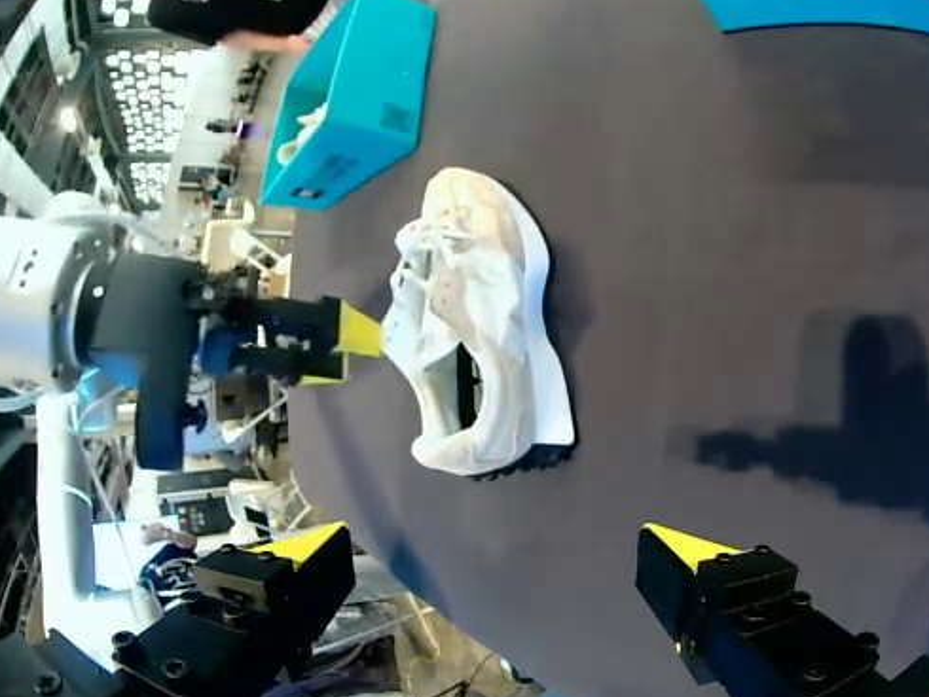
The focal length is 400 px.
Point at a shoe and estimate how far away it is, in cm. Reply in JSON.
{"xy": [467, 281], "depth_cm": 27.8}
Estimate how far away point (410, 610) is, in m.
2.126
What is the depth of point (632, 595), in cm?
28.8
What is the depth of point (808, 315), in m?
0.189
